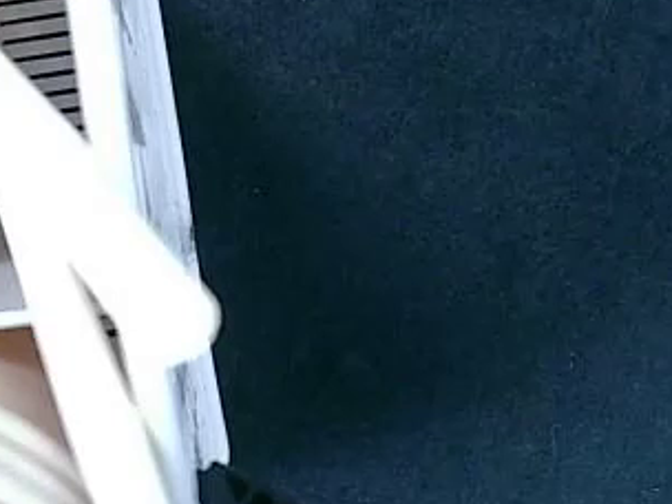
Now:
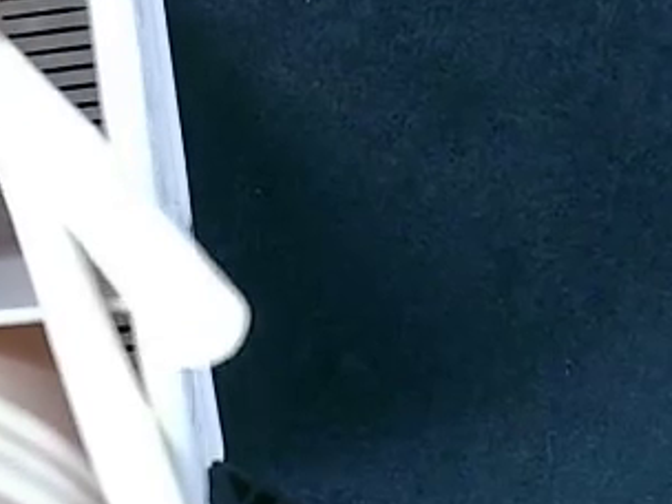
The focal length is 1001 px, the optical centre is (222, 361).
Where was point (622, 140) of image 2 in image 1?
[621, 132]
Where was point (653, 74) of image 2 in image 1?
[651, 64]
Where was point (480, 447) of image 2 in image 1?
[485, 442]
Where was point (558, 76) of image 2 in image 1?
[555, 69]
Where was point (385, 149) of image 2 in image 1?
[383, 145]
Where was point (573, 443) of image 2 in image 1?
[578, 436]
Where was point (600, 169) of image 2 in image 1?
[599, 161]
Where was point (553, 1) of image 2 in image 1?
out of view
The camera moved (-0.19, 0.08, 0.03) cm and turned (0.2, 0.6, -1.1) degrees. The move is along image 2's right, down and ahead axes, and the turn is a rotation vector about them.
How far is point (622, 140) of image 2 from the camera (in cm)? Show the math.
In image 1: (621, 132)
Lens distortion: small
With the camera's turn undone = (621, 132) rotated by (-0.2, -0.6, 1.1) degrees = (613, 144)
Disparity in x = 613 − 622 = -9 px, too small to triangulate
Depth by eye ≈ 22.0 cm
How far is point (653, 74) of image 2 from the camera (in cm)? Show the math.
In image 1: (651, 64)
Lens distortion: small
With the camera's turn undone = (651, 64) rotated by (-0.2, -0.6, 1.1) degrees = (644, 77)
Disparity in x = 644 − 653 = -9 px, too small to triangulate
Depth by eye ≈ 21.6 cm
